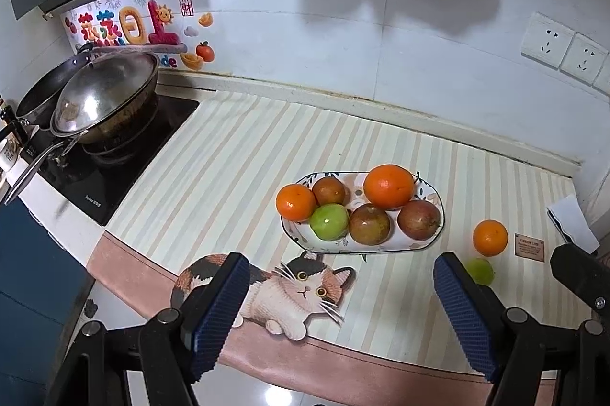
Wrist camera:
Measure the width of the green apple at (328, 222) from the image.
58 mm

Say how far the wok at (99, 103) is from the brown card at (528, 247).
916 mm

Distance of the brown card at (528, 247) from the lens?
475 mm

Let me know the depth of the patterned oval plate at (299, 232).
475 mm

